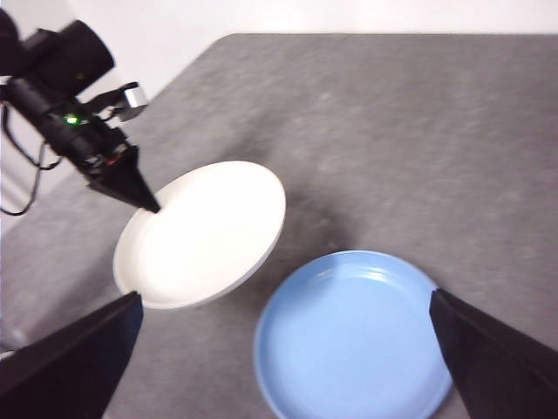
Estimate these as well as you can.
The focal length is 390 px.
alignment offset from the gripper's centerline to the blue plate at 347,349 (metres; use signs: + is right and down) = [0.06, 0.21]
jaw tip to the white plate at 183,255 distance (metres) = 0.32
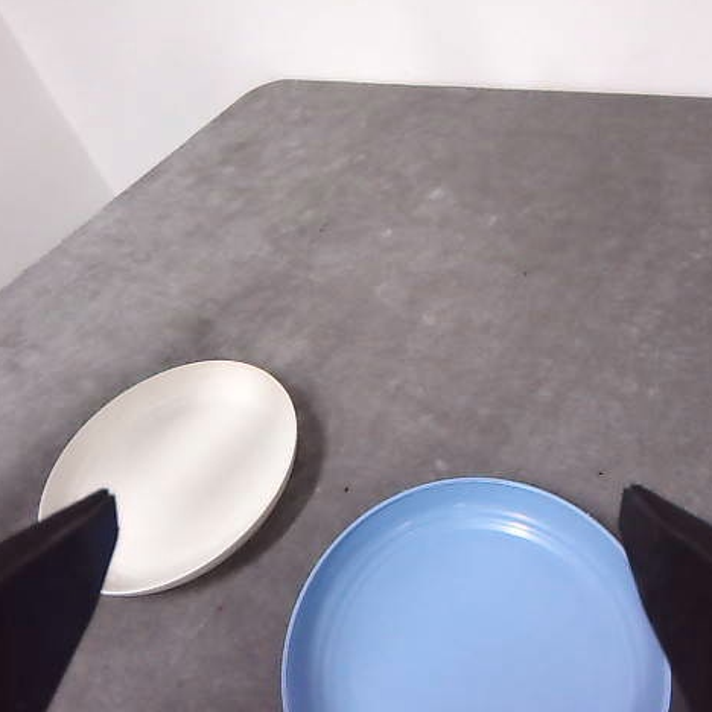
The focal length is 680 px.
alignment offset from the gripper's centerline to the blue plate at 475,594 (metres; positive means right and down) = [0.06, 0.20]
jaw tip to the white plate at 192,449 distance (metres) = 0.43
